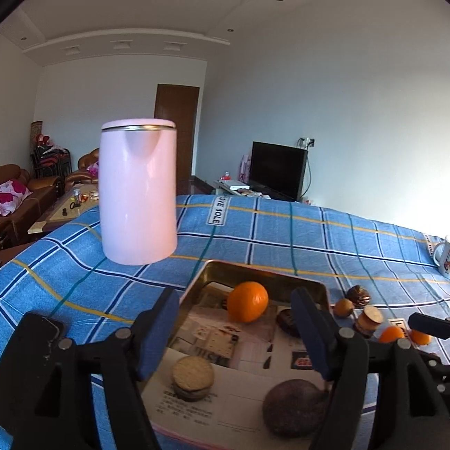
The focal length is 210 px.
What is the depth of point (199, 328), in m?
0.21
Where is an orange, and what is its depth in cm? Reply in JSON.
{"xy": [249, 299], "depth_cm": 21.6}
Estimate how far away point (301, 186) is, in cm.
162.2
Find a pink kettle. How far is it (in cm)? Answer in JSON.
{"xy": [137, 185], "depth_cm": 26.1}
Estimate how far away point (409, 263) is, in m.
0.39
